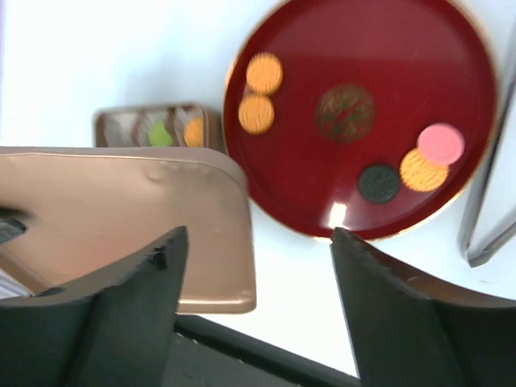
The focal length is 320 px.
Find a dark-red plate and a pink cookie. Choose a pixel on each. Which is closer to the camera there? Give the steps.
Dark-red plate: pixel (363, 48), depth ≈ 36.2 cm
Pink cookie: pixel (441, 143), depth ≈ 32.8 cm
Comparison: 32.8 < 36.2
Closer: pink cookie
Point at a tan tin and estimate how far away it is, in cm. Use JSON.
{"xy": [185, 210], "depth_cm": 18.0}
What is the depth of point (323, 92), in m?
0.382
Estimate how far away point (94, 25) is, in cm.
50.0
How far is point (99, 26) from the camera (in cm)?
49.7
